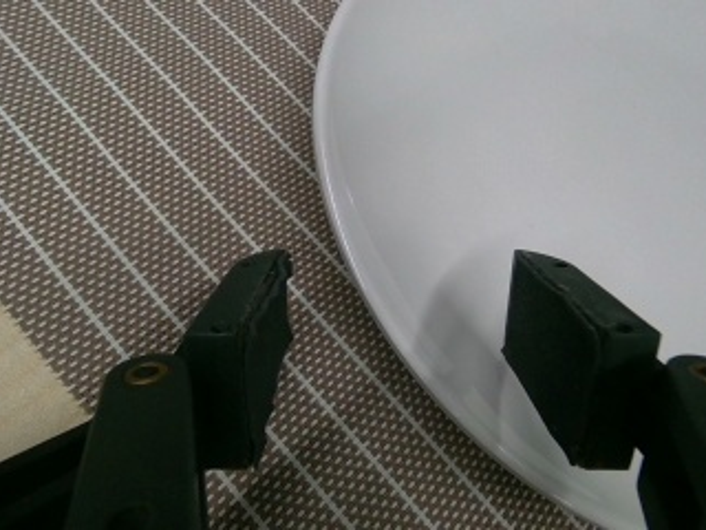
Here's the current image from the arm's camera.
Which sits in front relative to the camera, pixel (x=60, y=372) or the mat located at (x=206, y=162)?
pixel (x=60, y=372)

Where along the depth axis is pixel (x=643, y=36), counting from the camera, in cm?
about 17.7 centimetres

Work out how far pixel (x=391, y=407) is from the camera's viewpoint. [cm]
about 11.3 centimetres

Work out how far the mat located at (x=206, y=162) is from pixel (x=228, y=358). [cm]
about 7.5 centimetres

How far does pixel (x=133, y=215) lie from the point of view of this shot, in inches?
about 4.6 inches

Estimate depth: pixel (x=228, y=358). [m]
about 0.068 metres

